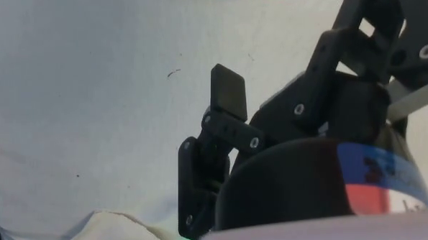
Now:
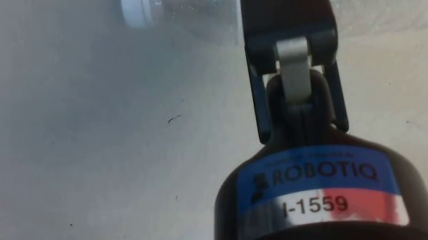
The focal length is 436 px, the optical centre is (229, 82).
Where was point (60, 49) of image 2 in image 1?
[64, 4]
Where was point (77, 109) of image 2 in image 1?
[80, 62]
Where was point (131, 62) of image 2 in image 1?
[131, 16]
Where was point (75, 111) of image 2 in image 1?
[79, 65]
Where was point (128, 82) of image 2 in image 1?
[128, 37]
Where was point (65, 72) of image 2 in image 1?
[69, 27]
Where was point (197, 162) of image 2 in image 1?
[194, 114]
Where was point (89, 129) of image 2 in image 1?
[92, 82]
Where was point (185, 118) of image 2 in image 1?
[182, 71]
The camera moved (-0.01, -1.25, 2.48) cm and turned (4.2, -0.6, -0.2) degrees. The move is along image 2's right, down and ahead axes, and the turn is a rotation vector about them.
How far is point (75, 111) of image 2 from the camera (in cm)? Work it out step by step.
Same point in image 1: (79, 65)
Lens distortion: small
Without the rotation = (79, 65) rotated by (-4.2, 0.6, 0.2) degrees = (84, 96)
Shift in y = 96 − 111 = -15 px
Pixels from centre = 96 − 82 = 14 px
Depth = (focal length × move down − pixels from centre × move ahead) ÷ shift = (436 × (-1.25) − 14 × 2.48) ÷ (-15) = (-545 − 34.72) ÷ (-15) = -579.72 ÷ (-15) = 38.6 cm
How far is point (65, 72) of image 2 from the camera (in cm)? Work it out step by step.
Same point in image 1: (69, 27)
Lens distortion: small
Without the rotation = (69, 27) rotated by (-4.2, 0.6, 0.2) degrees = (75, 59)
Shift in y = 59 − 72 = -13 px
Pixels from centre = 59 − 82 = -23 px
Depth = (focal length × move down − pixels from centre × move ahead) ÷ shift = (436 × (-1.25) − (-23) × 2.48) ÷ (-13) = (-545 − (-57.04)) ÷ (-13) = -487.96 ÷ (-13) = 37.5 cm
